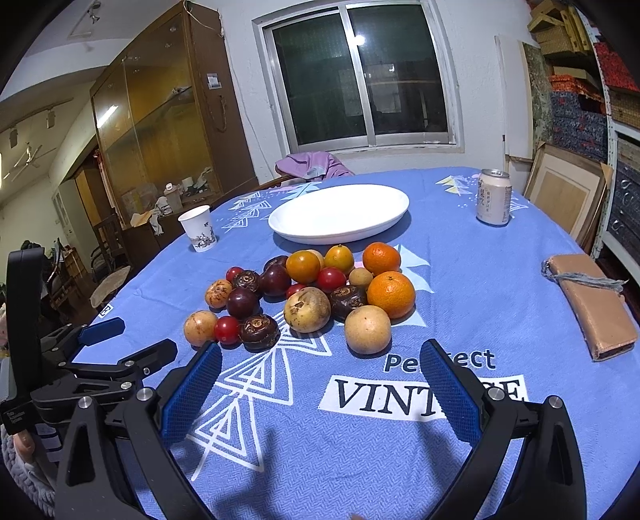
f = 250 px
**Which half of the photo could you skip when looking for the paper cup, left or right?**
right

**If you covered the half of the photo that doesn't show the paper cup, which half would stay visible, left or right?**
left

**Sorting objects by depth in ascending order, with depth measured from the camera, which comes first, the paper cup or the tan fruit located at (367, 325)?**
the tan fruit

